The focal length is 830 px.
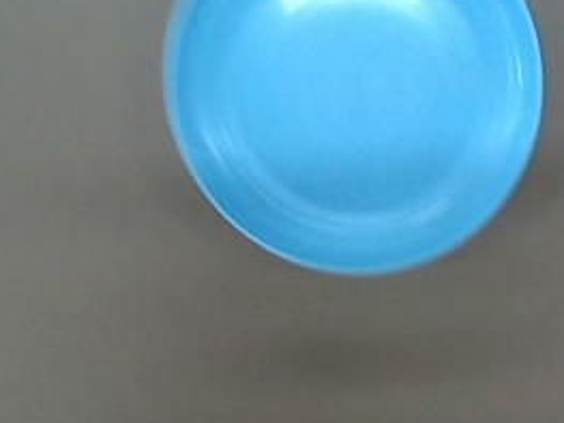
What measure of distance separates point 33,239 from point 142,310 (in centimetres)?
7.5

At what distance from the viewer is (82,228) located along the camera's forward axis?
0.510 metres

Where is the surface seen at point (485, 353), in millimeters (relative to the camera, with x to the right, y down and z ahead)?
(126, 87, 499)

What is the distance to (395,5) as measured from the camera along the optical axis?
45.2cm

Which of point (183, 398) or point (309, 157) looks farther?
point (183, 398)

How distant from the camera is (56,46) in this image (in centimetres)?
48.6

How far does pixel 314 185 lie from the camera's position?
0.479m

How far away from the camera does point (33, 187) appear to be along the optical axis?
0.507 metres

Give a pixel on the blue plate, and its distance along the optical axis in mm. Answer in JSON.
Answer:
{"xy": [352, 78], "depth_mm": 463}

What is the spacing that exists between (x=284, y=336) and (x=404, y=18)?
7.81 inches

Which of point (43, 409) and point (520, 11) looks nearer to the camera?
point (520, 11)

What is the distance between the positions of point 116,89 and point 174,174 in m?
0.055

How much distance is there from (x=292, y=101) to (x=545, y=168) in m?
0.148

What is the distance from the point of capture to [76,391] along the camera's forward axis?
1.758ft

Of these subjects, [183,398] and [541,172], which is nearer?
[541,172]

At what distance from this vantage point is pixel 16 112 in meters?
0.498

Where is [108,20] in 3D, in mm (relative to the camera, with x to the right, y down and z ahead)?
(-91, -101, 480)

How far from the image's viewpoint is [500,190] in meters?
0.450
